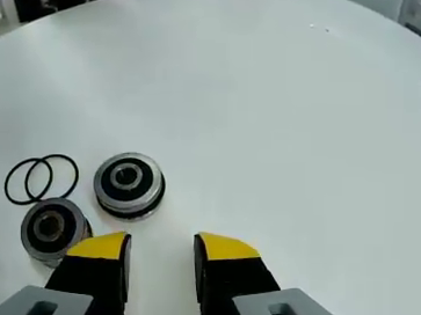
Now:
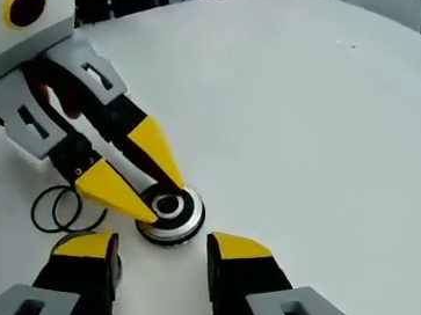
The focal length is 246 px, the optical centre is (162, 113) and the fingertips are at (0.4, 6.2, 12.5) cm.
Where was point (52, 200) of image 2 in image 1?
[25, 172]
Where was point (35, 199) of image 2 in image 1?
[9, 172]
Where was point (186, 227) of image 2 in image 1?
[143, 198]
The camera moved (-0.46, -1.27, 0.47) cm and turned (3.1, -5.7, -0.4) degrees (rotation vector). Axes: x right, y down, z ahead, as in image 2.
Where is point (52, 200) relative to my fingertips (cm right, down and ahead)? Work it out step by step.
In image 1: (25, 172)
Lens distortion: too large to triangulate
Depth by eye ≈ 17.1 cm
Right of the camera ≈ -8.6 cm
Down from the camera ≈ 6.8 cm
From the fingertips = (right, down, depth) - fingertips = (-8.6, 6.8, 17.1) - (0.4, 6.2, 12.5) = (-9.0, 0.6, 4.6) cm
If I closed now, would that point be between the fingertips? no
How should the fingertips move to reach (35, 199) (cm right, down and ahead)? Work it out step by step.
In image 1: (9, 172)
Lens distortion: too large to triangulate
Depth by eye ≈ 17.1 cm
Right of the camera ≈ -10.3 cm
Down from the camera ≈ 6.9 cm
From the fingertips = (right, down, depth) - fingertips = (-10.3, 6.9, 17.1) - (0.4, 6.2, 12.5) = (-10.7, 0.7, 4.6) cm
If I closed now, would that point be between the fingertips? no
